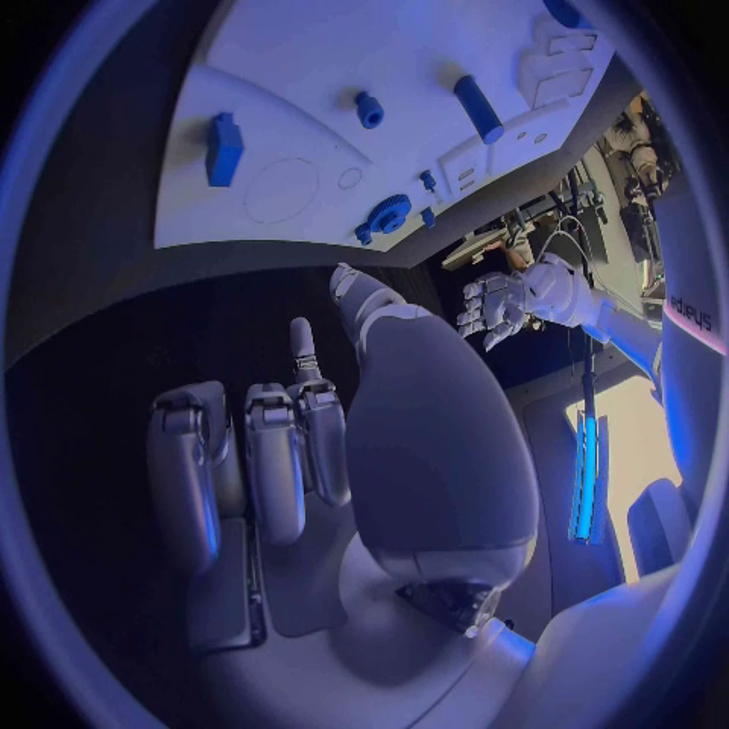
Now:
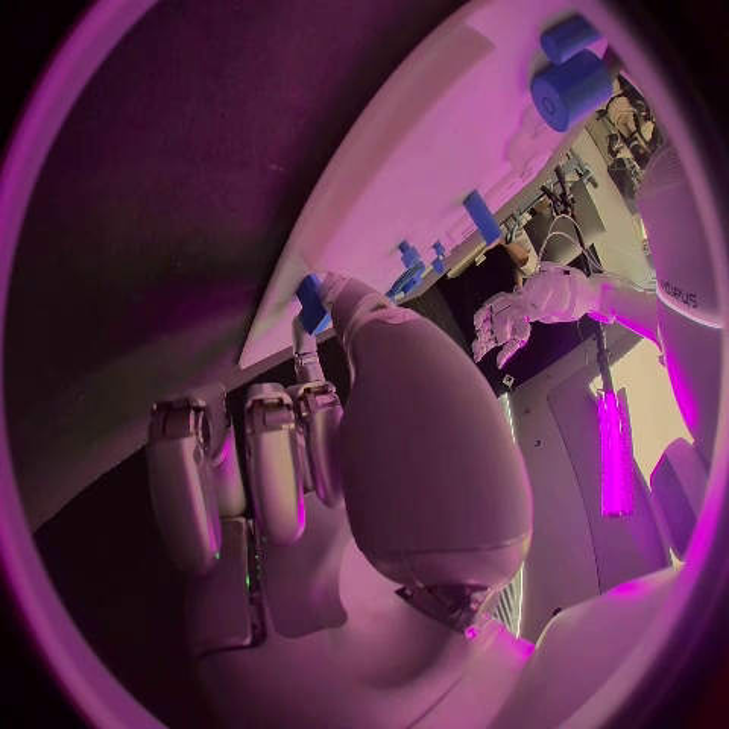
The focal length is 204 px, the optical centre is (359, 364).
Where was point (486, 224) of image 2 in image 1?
[484, 113]
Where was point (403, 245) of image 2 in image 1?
[366, 101]
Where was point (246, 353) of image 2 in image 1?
[163, 224]
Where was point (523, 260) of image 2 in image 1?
[520, 268]
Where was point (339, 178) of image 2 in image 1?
out of view
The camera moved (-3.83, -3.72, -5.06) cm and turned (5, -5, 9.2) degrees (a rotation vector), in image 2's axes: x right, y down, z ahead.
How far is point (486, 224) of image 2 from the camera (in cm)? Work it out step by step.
Same point in image 1: (484, 113)
Lens distortion: too large to triangulate
Estimated depth: about 12.9 cm
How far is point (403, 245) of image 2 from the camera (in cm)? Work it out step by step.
Same point in image 1: (366, 101)
Lens distortion: too large to triangulate
Estimated depth: about 13.5 cm
